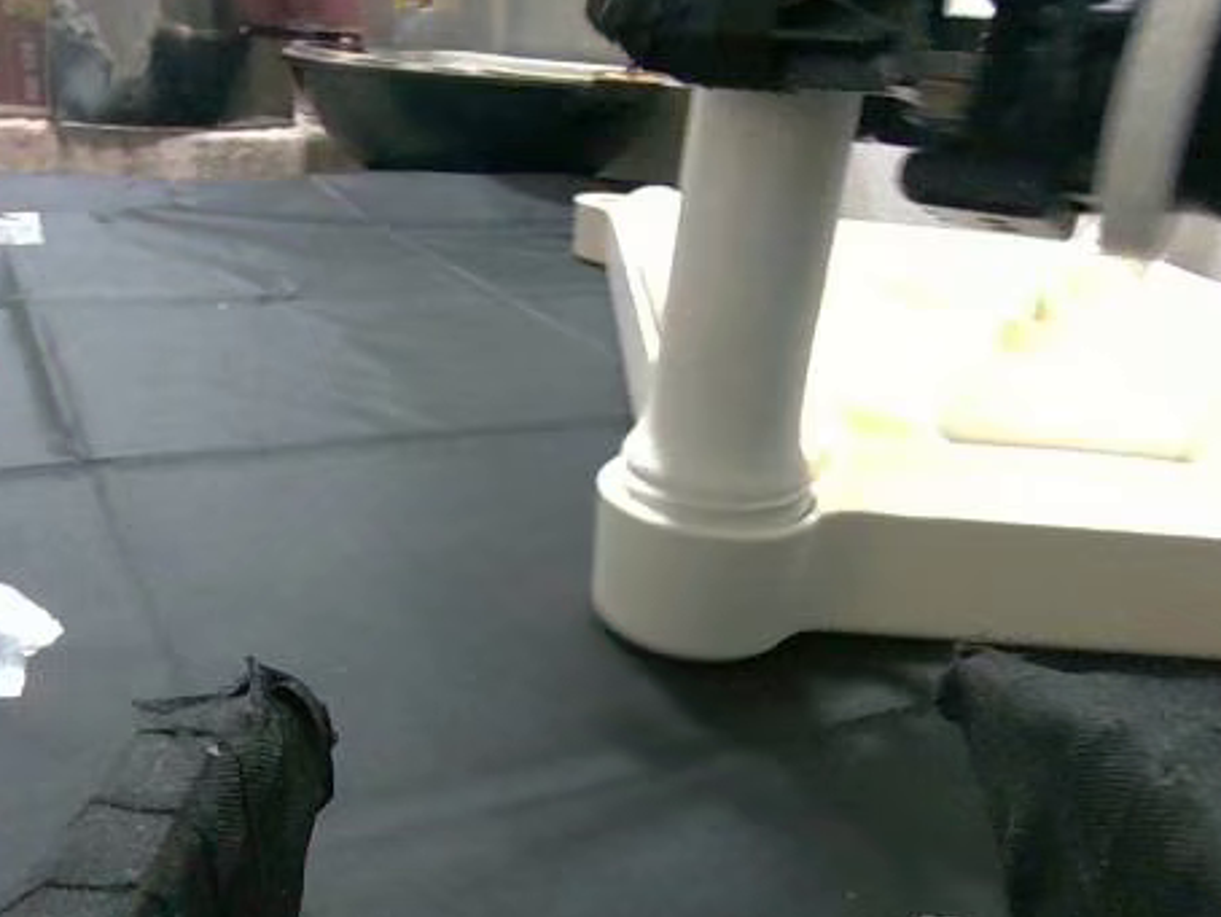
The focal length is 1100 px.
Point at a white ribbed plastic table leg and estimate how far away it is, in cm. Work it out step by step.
Position in the image: (708, 469)
Opposite edges: (690, 653), (752, 92)
Size in the image = √((752 - 690)² + (653 - 92)²) = 564 px
True size ≈ 12.7 cm
Distance = focal length × true size / size in the image = 1100 × 12.7 / 564 = 24.8 cm
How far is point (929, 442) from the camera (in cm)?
40.4
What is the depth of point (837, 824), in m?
0.23
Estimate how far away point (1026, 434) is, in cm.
40.7
